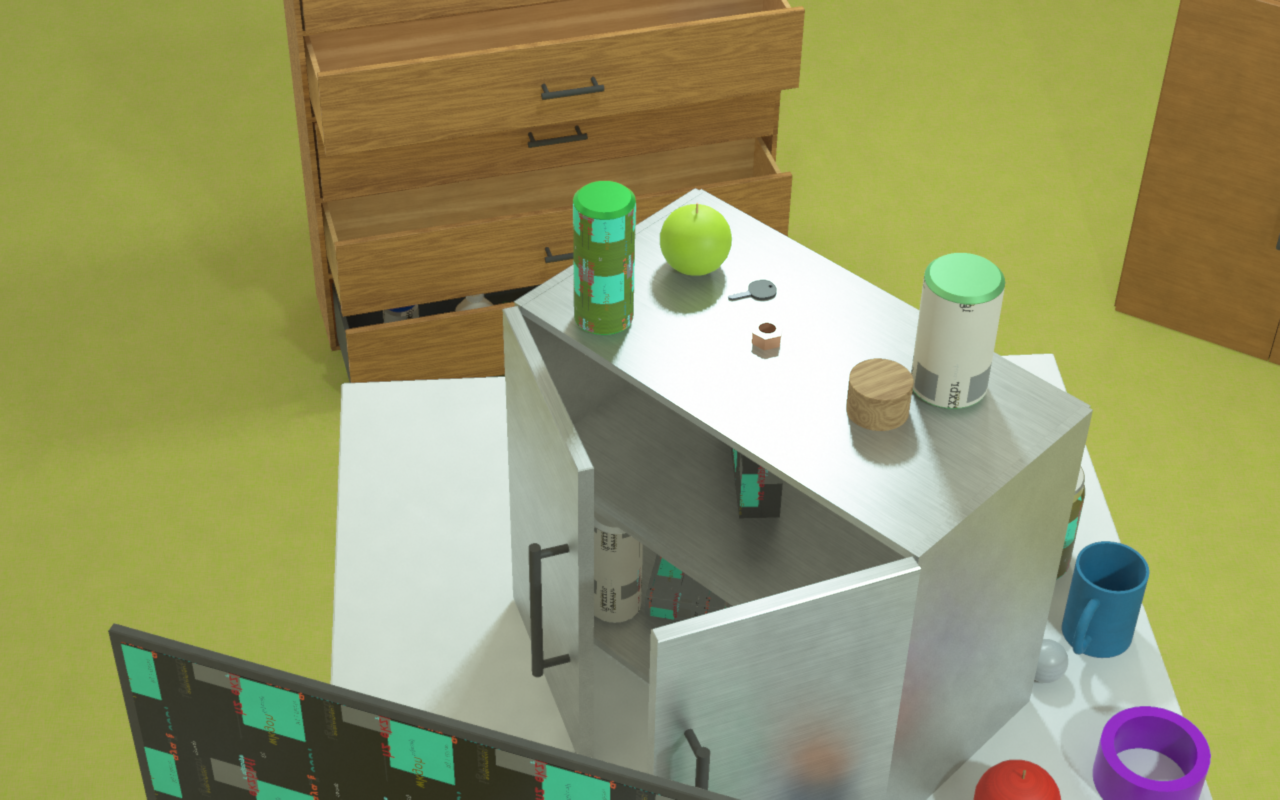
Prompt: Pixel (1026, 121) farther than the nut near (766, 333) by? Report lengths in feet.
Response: 7.8

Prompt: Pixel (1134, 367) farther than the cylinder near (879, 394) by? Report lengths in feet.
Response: 6.3

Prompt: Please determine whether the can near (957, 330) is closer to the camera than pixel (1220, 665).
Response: Yep

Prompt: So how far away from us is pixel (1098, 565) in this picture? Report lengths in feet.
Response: 6.7

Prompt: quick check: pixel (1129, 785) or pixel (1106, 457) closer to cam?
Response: pixel (1129, 785)

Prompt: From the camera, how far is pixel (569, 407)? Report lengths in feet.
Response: 6.5

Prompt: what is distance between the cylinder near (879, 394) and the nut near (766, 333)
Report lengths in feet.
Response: 0.5

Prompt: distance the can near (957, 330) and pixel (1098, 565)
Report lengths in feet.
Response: 1.5

